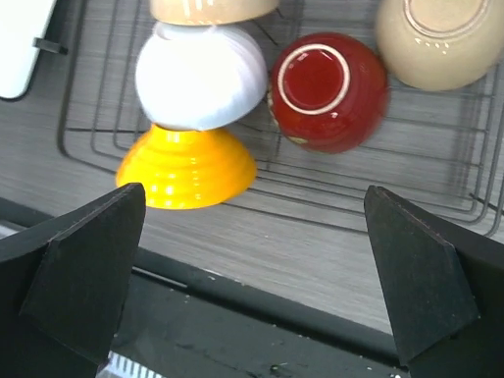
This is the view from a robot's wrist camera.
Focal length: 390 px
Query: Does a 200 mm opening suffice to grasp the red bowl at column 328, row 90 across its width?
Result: yes
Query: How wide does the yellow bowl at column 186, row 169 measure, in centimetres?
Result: 6.2 cm
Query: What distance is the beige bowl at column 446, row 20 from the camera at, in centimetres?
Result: 28.3 cm
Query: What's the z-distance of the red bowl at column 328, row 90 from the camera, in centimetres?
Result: 30.8 cm
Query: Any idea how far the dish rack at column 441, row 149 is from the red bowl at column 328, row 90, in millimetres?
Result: 132 mm
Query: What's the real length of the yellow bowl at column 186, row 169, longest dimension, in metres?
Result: 0.117 m
